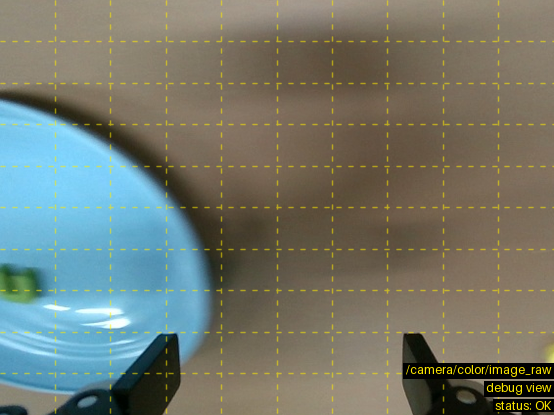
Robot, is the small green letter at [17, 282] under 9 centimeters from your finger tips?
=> No.
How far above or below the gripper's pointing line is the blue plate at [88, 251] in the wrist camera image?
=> Up 2.6 centimeters.
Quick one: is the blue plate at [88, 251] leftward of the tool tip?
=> Yes.
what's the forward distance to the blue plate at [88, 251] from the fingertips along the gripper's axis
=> 5.7 centimeters.
